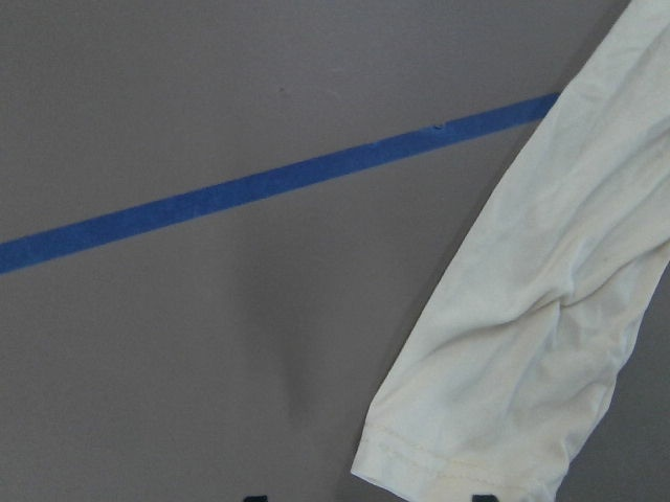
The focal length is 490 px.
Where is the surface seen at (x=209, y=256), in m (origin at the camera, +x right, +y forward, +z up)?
(-0.046, 0.180, -0.001)

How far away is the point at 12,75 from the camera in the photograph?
165 millimetres

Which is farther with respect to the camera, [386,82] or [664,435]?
[664,435]

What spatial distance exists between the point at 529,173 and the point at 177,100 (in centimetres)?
15.0

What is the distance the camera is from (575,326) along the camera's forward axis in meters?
0.218

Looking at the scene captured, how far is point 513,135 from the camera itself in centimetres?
21.8

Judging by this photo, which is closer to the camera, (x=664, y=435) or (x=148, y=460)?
(x=148, y=460)

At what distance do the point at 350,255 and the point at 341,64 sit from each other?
78 millimetres

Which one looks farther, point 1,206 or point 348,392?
point 348,392

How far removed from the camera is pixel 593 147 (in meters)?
0.224

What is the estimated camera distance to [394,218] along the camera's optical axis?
200mm

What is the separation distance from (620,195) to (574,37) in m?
0.078

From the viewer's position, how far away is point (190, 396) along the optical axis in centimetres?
17.6

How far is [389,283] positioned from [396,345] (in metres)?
0.025

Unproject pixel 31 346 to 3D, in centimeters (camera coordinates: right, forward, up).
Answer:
(-10.2, 16.3, -3.1)

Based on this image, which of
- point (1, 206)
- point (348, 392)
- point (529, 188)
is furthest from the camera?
point (529, 188)

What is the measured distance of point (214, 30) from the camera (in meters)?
0.184

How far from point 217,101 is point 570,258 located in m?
0.163

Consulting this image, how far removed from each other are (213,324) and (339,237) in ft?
0.193

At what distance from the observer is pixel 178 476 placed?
174 mm

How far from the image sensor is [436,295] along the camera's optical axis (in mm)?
201

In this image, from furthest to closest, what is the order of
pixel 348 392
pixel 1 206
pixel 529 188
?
pixel 529 188 > pixel 348 392 > pixel 1 206

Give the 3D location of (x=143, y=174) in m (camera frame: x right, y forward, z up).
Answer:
(-0.069, 0.175, 0.029)
